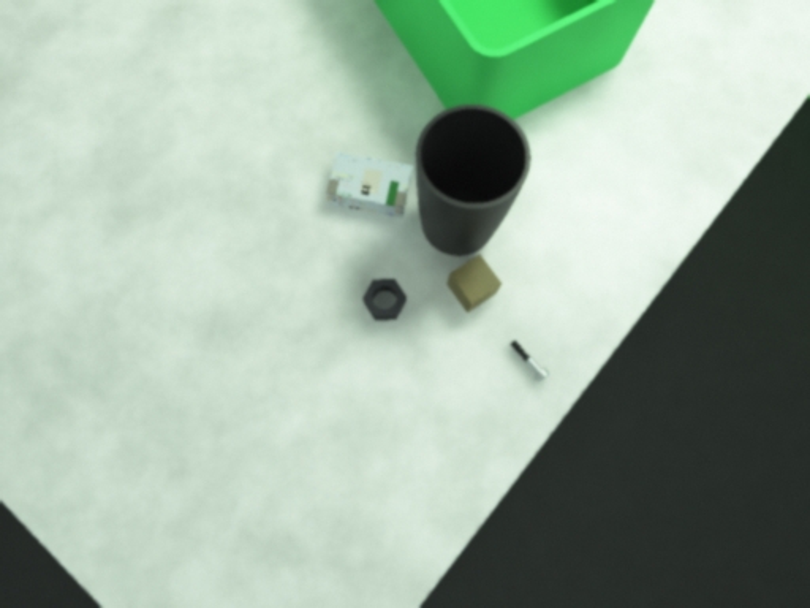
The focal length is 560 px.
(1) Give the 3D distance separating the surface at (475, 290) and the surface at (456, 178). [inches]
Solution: approximately 4 in
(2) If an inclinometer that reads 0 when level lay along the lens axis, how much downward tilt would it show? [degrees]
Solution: approximately 75°
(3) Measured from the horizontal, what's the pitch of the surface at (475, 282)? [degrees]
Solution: approximately 0°
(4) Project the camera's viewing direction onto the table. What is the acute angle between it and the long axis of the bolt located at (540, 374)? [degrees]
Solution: approximately 40°
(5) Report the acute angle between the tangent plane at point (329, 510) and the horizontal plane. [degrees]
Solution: approximately 0°
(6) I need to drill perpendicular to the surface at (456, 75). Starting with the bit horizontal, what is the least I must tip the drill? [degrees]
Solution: approximately 0°
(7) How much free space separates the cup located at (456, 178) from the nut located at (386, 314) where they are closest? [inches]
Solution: approximately 2 in
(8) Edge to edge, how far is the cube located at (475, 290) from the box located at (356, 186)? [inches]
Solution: approximately 3 in
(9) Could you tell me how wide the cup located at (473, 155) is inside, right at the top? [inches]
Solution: approximately 3 in
